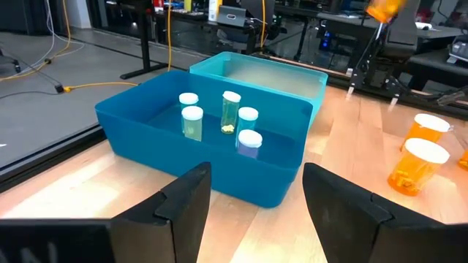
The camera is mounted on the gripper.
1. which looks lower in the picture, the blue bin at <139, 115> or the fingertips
The fingertips are lower in the picture.
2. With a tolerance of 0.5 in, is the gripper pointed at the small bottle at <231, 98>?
No
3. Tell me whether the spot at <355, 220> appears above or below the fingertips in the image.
The spot at <355, 220> appears below the fingertips in the image.
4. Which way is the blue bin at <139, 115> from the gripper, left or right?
Left, no doubt.
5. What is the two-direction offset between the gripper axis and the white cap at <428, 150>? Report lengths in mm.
Aligning the claw with the white cap at <428, 150> in the end effector's frame takes 225 mm right and 62 mm down.
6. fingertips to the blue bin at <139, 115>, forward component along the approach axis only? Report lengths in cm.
25.4 cm from the fingertips.
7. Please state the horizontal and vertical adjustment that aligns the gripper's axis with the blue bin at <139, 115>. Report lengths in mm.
Aligning the claw with the blue bin at <139, 115> in the end effector's frame takes 160 mm left and 43 mm down.
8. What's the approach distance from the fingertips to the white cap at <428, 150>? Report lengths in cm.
16.7 cm along the approach axis.
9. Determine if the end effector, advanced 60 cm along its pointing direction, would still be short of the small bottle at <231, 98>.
No
